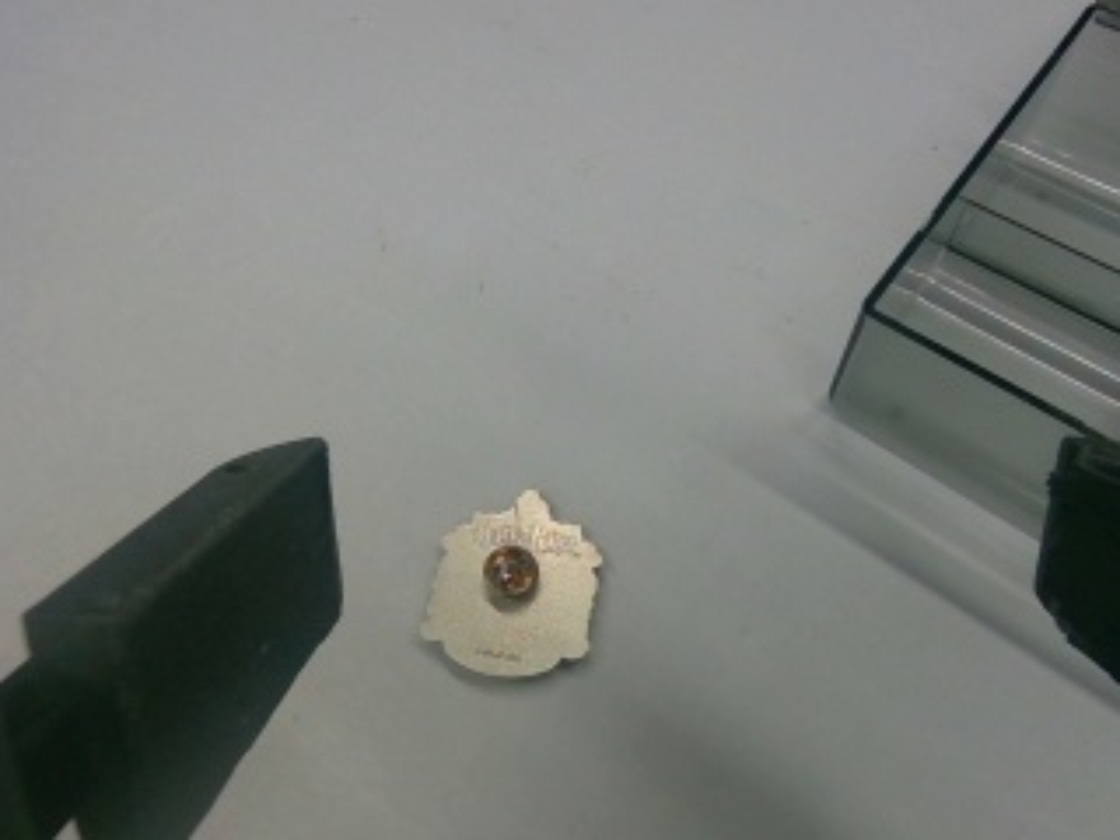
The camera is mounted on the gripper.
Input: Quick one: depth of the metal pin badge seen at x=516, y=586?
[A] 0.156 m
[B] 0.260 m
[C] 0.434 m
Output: A
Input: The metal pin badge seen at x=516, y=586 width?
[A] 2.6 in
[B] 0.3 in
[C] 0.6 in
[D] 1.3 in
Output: D
